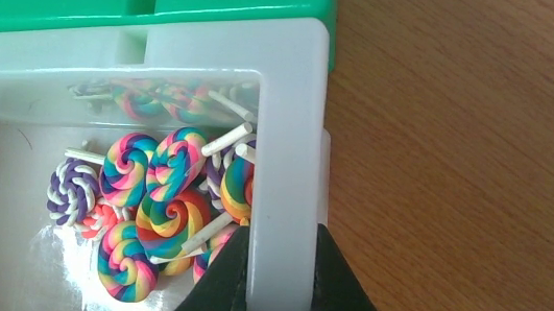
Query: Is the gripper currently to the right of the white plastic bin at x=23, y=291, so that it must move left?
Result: yes
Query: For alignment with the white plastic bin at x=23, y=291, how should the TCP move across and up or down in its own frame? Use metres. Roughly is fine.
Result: left by 0.10 metres and down by 0.06 metres
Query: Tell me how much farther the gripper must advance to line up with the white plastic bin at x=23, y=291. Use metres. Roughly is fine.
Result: 0.04 metres
